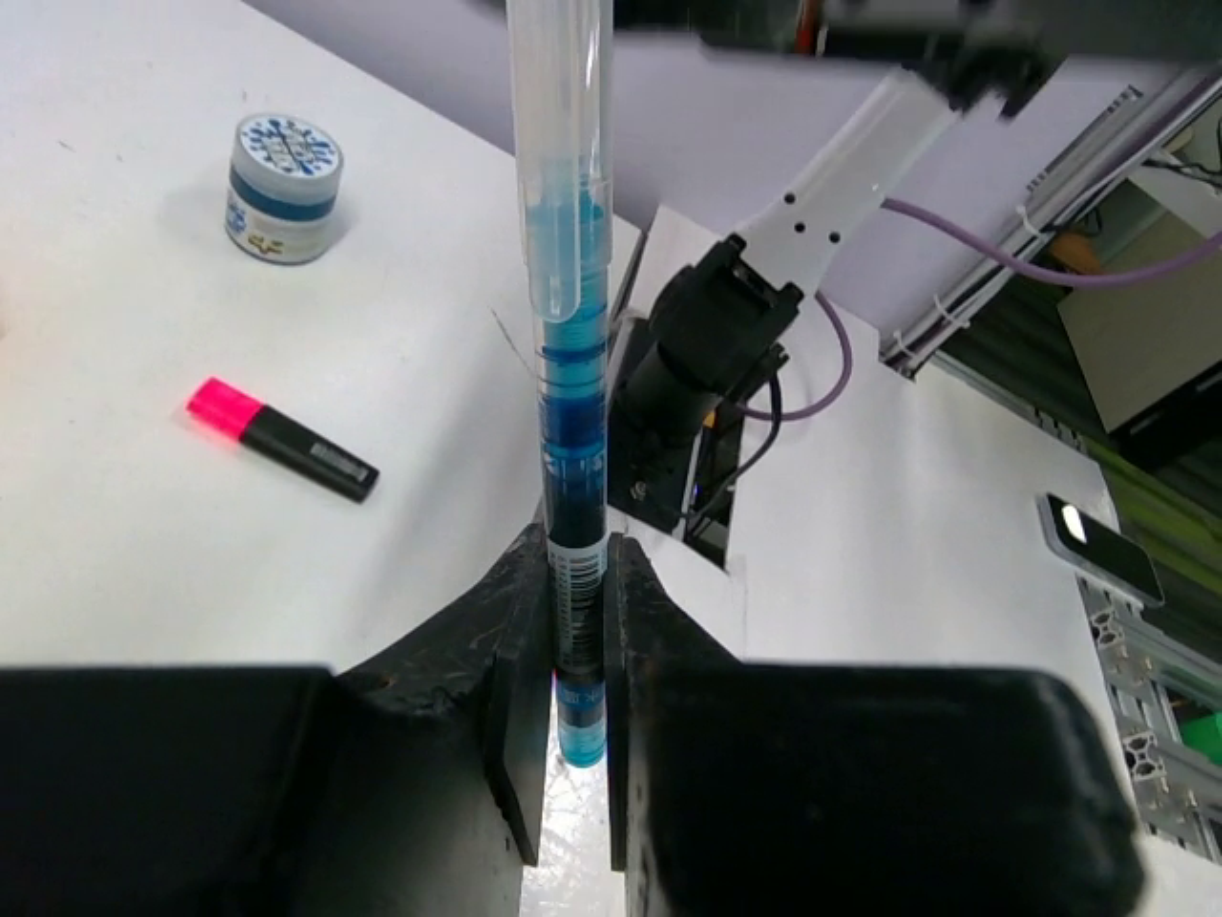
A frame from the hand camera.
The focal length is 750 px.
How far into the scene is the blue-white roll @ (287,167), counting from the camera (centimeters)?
45.2 centimeters

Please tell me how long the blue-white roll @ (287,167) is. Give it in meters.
0.092 meters

